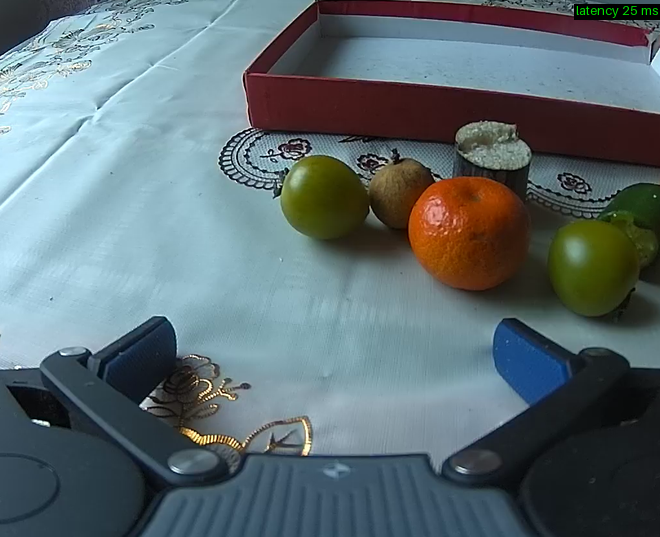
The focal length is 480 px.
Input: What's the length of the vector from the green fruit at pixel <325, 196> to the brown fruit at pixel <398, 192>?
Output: ~3.1 centimetres
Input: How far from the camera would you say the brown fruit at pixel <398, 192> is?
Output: ~19.0 centimetres
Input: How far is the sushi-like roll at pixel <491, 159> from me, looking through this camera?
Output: ~18.8 centimetres
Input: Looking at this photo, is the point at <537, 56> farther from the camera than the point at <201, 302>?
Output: yes
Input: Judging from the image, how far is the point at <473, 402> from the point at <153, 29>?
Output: ~48.7 centimetres
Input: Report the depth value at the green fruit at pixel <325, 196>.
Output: ~18.1 centimetres
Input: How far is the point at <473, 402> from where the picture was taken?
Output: ~14.0 centimetres
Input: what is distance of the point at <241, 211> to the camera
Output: ~21.5 centimetres
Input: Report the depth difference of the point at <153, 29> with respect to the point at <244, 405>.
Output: ~30.5 centimetres
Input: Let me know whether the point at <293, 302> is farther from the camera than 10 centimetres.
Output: yes
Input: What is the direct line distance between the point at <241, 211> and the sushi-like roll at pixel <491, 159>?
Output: ~11.2 centimetres
